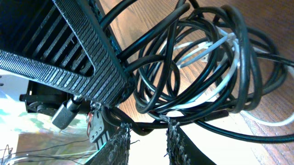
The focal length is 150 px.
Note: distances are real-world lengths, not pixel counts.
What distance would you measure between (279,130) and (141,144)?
205mm

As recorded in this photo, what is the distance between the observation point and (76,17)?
6.0 cm

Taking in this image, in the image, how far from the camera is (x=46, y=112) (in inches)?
11.62

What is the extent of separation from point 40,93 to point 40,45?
0.277 metres

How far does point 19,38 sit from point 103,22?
0.040 m

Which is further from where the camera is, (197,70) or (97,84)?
(197,70)

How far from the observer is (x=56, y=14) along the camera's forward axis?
0.063 metres

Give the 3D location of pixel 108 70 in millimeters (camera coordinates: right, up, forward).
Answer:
(-16, 5, 63)

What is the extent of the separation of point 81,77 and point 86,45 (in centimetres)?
1.4

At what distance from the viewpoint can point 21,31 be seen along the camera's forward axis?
0.216ft

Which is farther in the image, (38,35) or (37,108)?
(37,108)

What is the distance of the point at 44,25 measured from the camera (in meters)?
0.064

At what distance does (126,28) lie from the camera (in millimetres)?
413

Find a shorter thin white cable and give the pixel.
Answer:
(198, 48)

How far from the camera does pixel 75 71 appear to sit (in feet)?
0.211

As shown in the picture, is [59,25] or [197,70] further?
[197,70]

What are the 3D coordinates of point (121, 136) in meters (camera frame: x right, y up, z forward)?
(-0.012, -0.028, 0.077)

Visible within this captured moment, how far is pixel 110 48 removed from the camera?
0.065 meters
